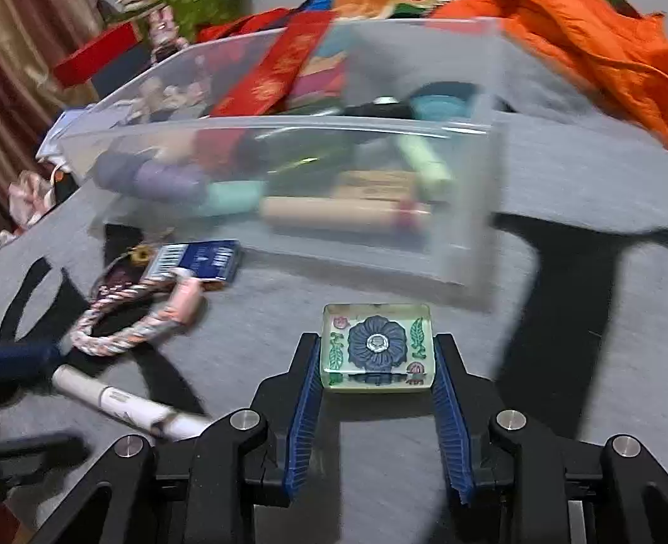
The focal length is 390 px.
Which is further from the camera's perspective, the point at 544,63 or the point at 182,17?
the point at 182,17

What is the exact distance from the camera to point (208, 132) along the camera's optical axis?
0.142m

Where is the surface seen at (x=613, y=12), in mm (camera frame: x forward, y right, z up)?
(318, 352, 333)

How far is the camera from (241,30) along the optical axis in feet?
3.502

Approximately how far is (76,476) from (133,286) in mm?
102

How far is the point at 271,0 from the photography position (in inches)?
62.32

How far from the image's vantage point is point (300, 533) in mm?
102

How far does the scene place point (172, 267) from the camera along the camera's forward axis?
17.2 cm

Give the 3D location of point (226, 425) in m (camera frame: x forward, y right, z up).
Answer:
(0.079, -0.024, -0.034)

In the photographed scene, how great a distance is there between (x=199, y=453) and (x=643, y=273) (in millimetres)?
177

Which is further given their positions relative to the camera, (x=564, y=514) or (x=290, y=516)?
(x=290, y=516)

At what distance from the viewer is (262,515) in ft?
0.352

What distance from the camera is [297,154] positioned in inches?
5.39

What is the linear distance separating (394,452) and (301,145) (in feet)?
0.358

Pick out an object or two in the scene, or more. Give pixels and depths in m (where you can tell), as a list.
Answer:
- clear plastic bin (317, 185)
- blue card (204, 261): 0.184 m
- pink braided bracelet (141, 318)
- blue flower (377, 346): 0.115 m
- orange blanket (601, 40): 0.285 m
- grey cloth (633, 337): 0.120 m

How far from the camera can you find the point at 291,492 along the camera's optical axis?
0.225 feet

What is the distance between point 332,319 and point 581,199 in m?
0.147

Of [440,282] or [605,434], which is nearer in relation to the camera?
[605,434]
